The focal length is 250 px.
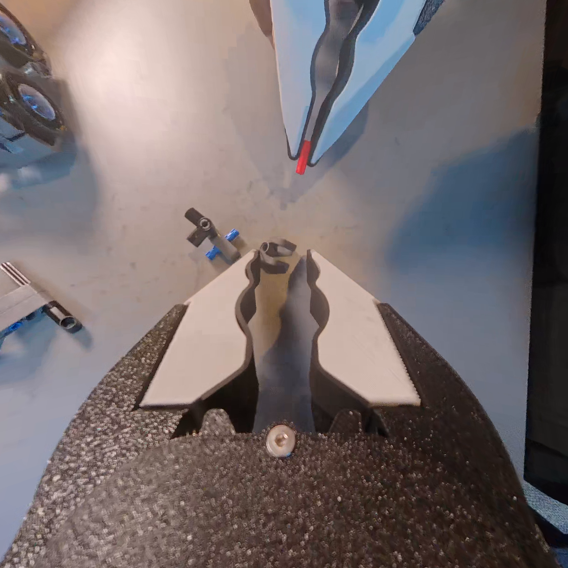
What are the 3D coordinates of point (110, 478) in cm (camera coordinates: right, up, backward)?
(-3.3, -3.7, -5.0)

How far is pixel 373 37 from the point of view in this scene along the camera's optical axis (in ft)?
0.336

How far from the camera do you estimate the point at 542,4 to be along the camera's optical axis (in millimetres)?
192

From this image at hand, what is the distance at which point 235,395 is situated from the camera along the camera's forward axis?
71 mm

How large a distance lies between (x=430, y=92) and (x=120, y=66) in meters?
0.211

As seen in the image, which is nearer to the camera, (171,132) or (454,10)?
(171,132)

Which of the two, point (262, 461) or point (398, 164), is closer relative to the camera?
point (262, 461)

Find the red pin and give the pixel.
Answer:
(302, 165)

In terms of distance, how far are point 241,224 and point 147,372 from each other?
0.354 feet

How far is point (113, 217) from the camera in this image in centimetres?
15.4

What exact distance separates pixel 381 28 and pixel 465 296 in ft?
0.492

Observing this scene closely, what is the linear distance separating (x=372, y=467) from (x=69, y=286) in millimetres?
174

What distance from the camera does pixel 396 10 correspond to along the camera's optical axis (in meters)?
0.098

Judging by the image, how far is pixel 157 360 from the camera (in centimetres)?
7.4

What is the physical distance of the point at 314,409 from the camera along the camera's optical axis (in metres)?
0.149

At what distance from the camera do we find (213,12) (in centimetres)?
17.3

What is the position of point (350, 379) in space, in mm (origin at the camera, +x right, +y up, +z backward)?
(18, -26, -69)

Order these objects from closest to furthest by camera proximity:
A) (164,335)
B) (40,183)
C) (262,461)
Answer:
(262,461) → (164,335) → (40,183)
